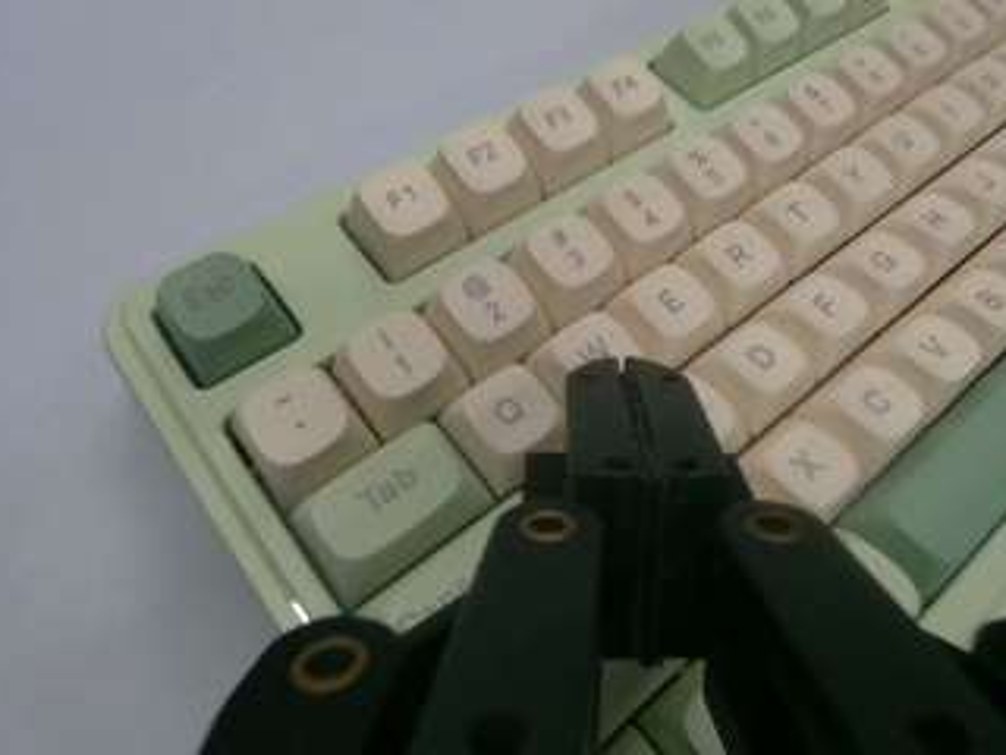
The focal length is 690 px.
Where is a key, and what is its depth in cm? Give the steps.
Position in the image: (702, 313)
Edges: (642, 281), (696, 350)
Apparent size = sqrt((696 - 642)**2 + (350 - 281)**2) = 88 px
Actual size ~ 1.6 cm
Depth = focal length * actual size / apparent size = 690 * 1.6 / 88 = 12.5 cm
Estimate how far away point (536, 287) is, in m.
0.127
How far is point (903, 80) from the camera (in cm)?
16.5
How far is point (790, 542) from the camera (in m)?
0.067
